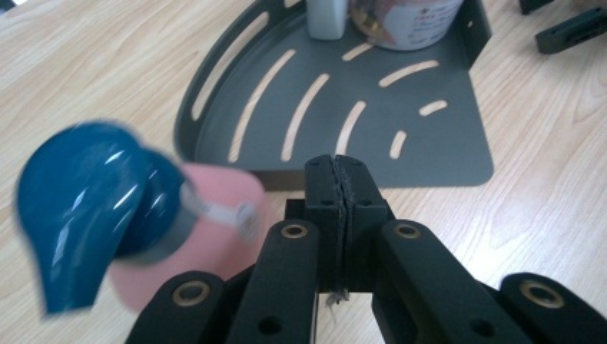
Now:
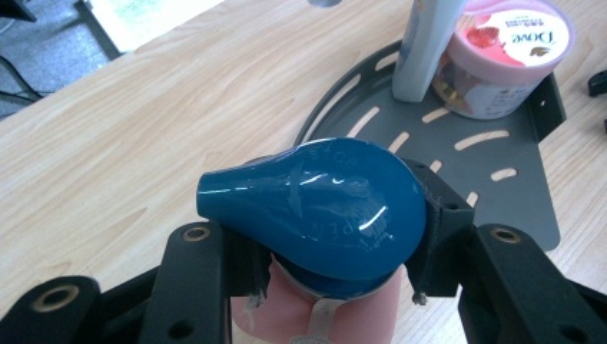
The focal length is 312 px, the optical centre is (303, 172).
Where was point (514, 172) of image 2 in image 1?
[444, 104]
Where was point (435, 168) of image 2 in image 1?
[358, 111]
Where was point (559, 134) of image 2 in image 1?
[491, 58]
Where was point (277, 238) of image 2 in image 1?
moved
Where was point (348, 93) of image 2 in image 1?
[257, 37]
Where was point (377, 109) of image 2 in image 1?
[292, 52]
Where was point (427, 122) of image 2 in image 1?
[348, 60]
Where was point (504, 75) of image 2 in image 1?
out of view
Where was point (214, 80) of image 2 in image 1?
[105, 40]
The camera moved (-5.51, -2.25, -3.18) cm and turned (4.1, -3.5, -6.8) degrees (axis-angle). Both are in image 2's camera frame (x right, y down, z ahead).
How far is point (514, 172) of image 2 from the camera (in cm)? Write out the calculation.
In image 1: (444, 104)
Lens distortion: small
With the camera's turn undone = (444, 104) rotated by (-4.1, 3.5, 6.8) degrees = (472, 144)
Disparity in x = 472 - 514 = -42 px
Pixels from centre = 472 - 303 = 169 px
Depth = (focal length * move right - pixels from centre * move ahead) / disparity = (312 * (-5.51) - 169 * (-3.18)) / (-42) = (-1719.12 - (-537.42)) / (-42) = -1181.7 / (-42) = 28.1 cm
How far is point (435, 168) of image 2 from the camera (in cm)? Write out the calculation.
In image 1: (358, 111)
Lens distortion: small
With the camera's turn undone = (358, 111) rotated by (-4.1, 3.5, 6.8) degrees = (383, 141)
Disparity in x = 383 - 435 = -52 px
Pixels from centre = 383 - 303 = 80 px
Depth = (focal length * move right - pixels from centre * move ahead) / disparity = (312 * (-5.51) - 80 * (-3.18)) / (-52) = (-1719.12 - (-254.4)) / (-52) = -1464.72 / (-52) = 28.2 cm
